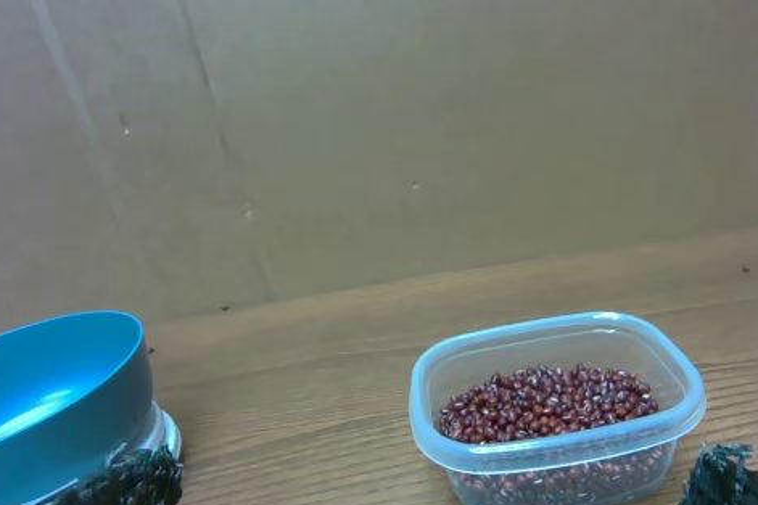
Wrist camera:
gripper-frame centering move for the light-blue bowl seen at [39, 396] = Left 30.8 cm; down 17.1 cm.
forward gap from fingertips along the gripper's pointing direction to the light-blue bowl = 25.4 cm.
